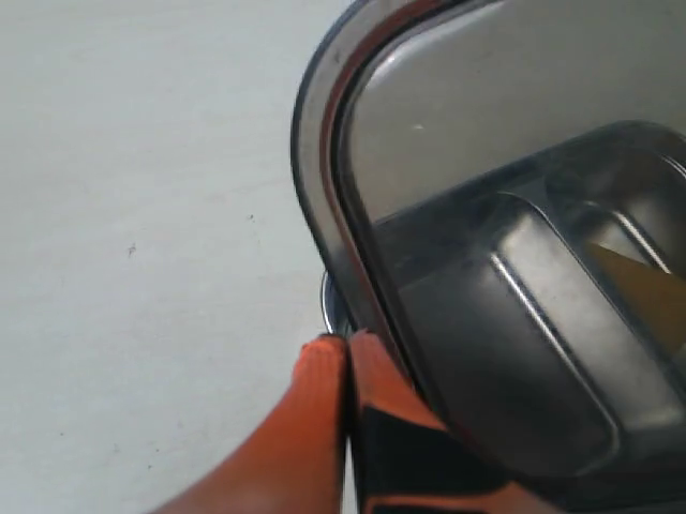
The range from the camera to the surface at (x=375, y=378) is nine centimetres.
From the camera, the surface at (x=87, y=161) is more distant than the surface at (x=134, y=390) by six centimetres.
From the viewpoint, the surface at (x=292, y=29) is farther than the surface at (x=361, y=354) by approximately twenty-seven centimetres.
